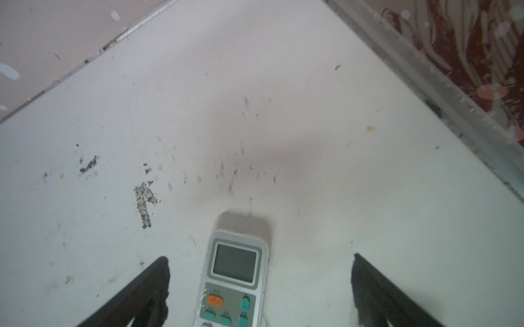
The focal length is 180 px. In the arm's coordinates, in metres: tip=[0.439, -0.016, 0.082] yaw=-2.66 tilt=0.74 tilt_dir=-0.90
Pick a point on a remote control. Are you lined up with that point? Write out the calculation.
Remote control: pixel (235, 277)
Spot straight below the gripper: (273, 242)
Offset right in the picture ≈ -0.031 m
Offset up in the picture ≈ -0.024 m
Picture right, in the arm's axes = (cos(yaw), sin(yaw)) = (cos(-2.66), sin(-2.66)) = (-0.886, -0.463)
Picture up, in the arm's axes = (-sin(yaw), cos(yaw)) = (0.463, -0.886)
Move = offset right * picture right + offset up * picture up = -0.031 * (-0.886, -0.463) + (-0.024) * (0.463, -0.886) = (0.016, 0.036) m
Goal = tip + move = (0.439, -0.016) + (0.016, 0.036) = (0.455, 0.020) m
Length of the move = sqrt(0.016^2 + 0.036^2) = 0.039 m
Lined up (within 0.02 m)? 0.039 >= 0.02, so no
